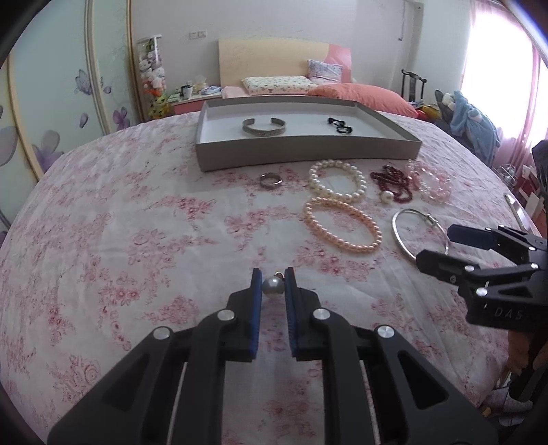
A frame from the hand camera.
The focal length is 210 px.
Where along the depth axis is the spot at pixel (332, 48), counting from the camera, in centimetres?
168.0 cm
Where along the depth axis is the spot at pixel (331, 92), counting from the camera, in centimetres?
112.0 cm
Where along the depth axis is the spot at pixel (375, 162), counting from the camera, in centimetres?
25.5 cm
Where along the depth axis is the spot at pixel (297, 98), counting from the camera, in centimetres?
36.7 cm
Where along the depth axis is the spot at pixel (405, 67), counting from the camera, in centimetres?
198.8 cm
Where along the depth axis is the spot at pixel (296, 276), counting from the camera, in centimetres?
14.0 cm
